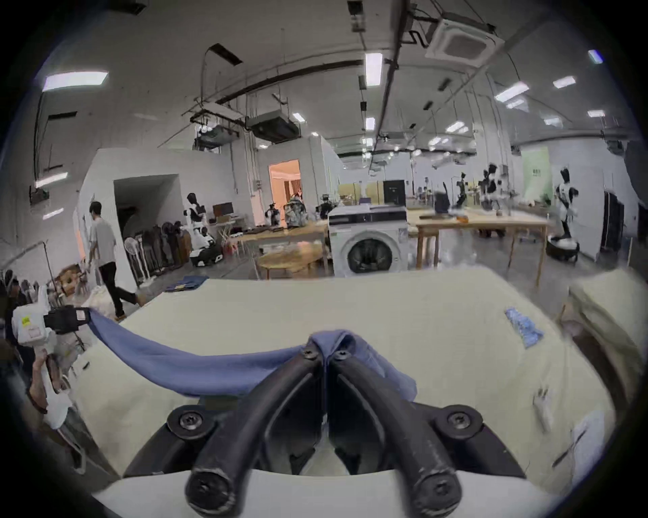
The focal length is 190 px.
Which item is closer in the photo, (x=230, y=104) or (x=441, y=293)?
(x=441, y=293)

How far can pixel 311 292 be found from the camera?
890 millimetres

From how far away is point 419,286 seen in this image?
30.92 inches

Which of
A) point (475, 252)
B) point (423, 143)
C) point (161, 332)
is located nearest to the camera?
point (161, 332)

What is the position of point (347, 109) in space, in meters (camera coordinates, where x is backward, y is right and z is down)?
(-6.961, 1.075, -6.834)

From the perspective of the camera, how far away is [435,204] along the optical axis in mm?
1693

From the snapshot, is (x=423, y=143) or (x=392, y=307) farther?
(x=423, y=143)

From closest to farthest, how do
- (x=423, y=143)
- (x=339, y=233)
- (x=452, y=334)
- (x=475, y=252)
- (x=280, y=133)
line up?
(x=452, y=334) < (x=339, y=233) < (x=475, y=252) < (x=280, y=133) < (x=423, y=143)

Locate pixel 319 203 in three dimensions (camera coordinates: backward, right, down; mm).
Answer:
(-6235, -146, -1859)

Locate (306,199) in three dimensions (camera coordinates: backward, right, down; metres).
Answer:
(-6.284, -0.594, -2.011)

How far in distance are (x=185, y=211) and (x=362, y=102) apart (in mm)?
8067

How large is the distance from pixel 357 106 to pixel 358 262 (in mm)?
8803

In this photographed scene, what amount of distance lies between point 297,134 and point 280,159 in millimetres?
1040

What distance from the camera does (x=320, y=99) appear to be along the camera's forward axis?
6074 mm

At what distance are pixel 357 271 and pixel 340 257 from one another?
194 millimetres

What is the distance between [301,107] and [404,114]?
4.61 metres

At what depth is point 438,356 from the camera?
414 millimetres

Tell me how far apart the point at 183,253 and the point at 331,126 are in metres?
8.06

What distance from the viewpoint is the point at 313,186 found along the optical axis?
20.006 feet

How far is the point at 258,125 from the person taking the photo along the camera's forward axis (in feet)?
14.28

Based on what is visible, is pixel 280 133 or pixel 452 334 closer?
pixel 452 334

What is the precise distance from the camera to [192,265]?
3813mm

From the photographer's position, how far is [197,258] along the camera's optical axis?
11.112 ft
